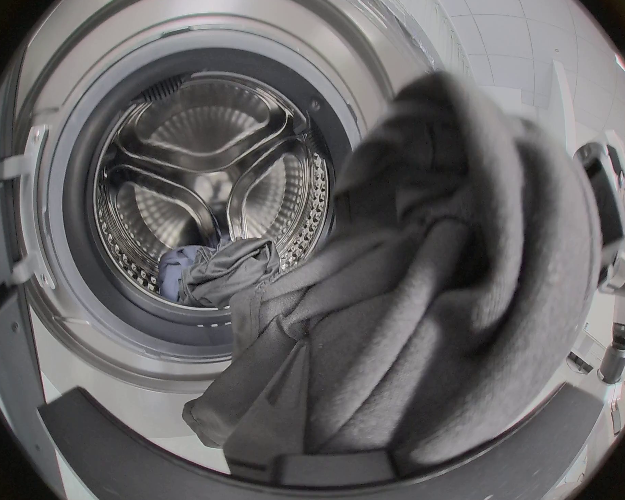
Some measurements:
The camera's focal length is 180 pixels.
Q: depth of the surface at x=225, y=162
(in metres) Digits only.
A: 0.331
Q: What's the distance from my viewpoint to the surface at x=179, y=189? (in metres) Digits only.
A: 0.311
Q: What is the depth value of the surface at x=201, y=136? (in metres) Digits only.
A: 0.288
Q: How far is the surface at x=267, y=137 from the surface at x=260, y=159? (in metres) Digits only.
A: 0.059
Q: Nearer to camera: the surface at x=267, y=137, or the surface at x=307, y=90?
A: surface at x=307, y=90
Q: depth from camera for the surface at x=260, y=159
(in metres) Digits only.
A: 0.379
